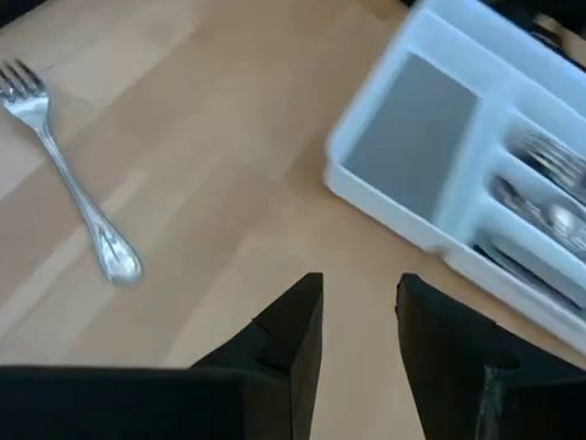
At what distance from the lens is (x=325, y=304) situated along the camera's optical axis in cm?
28.7

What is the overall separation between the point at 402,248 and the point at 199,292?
0.17 m

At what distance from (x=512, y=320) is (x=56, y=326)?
1.102 ft

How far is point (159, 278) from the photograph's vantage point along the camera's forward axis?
264mm

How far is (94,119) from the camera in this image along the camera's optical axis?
0.983 ft

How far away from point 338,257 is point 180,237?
4.66 inches

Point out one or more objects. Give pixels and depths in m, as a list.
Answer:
- white tray (503,194): 0.337 m
- fork (101,232): 0.264 m

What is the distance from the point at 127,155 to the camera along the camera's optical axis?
29.5 centimetres

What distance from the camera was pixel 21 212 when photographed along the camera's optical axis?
258 millimetres

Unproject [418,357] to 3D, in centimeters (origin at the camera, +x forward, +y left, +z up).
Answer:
(8.4, -2.7, -3.0)

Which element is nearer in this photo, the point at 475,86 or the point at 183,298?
the point at 183,298

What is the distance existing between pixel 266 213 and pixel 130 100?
0.456 ft

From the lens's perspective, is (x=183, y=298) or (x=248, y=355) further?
(x=183, y=298)

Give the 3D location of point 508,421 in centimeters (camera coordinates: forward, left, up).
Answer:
(5.0, -2.8, -2.7)

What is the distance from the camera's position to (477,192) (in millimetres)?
315

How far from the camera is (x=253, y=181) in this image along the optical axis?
1.029ft

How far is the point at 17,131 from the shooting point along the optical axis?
11.01 inches

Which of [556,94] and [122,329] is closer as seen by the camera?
[122,329]
